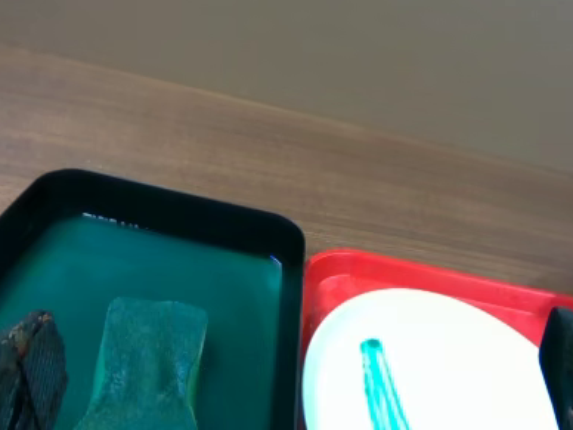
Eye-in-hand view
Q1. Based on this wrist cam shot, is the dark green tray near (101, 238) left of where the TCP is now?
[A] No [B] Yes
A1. B

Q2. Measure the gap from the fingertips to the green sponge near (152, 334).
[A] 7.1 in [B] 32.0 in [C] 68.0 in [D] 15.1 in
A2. A

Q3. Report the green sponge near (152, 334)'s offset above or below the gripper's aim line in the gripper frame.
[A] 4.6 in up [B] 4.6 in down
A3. B

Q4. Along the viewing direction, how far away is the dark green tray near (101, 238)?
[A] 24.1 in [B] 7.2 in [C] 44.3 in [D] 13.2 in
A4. D

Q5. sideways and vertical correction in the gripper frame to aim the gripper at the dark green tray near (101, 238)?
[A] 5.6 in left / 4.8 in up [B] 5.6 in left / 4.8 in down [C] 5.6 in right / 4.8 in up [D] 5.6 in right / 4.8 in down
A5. B

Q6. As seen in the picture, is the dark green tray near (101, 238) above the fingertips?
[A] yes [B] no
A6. A

